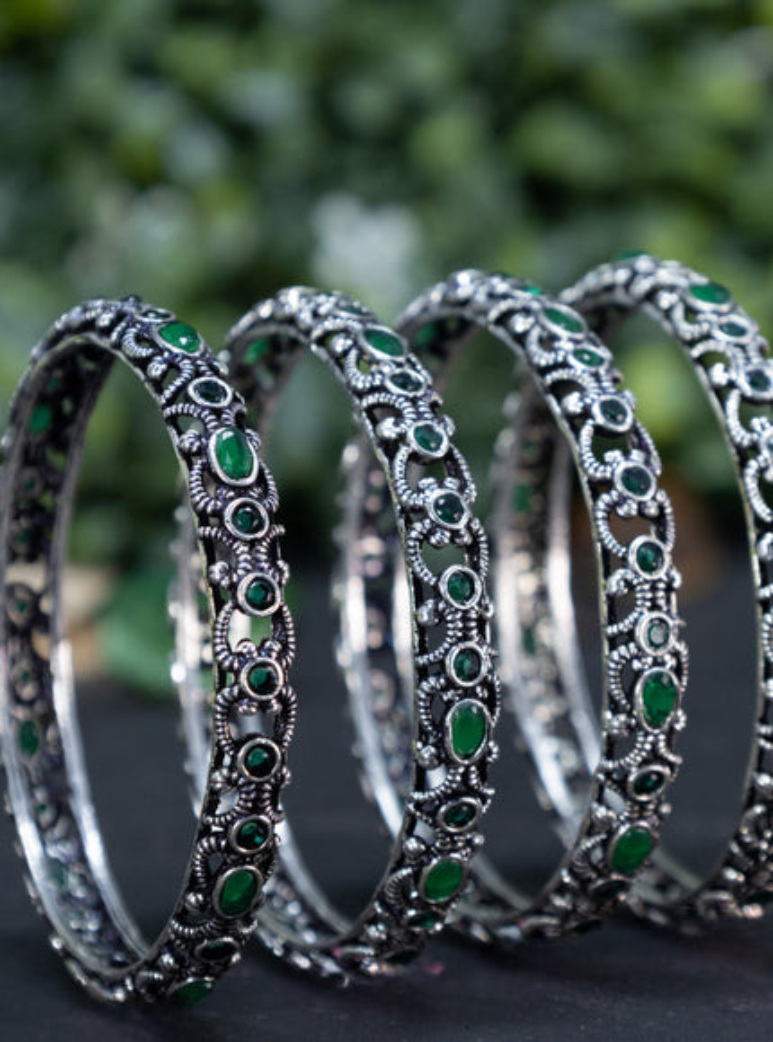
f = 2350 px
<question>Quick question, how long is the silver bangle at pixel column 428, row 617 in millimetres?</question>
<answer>It's about 64 mm long.</answer>
